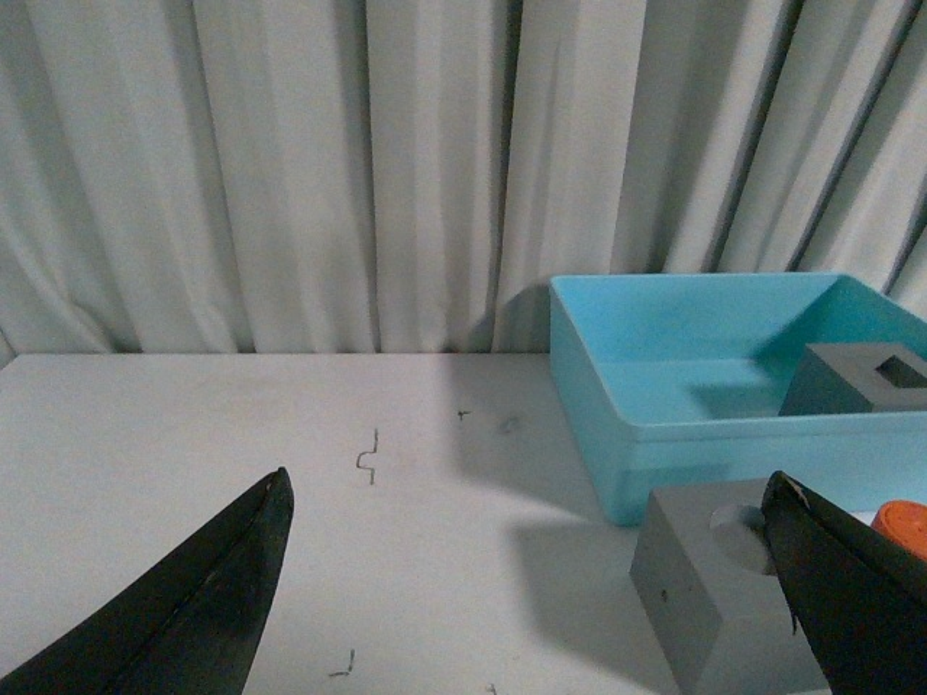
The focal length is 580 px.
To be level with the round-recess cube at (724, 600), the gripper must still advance 10.4cm.
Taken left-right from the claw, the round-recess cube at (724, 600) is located 11.8cm to the right.
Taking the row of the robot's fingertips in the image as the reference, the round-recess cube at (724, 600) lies below it.
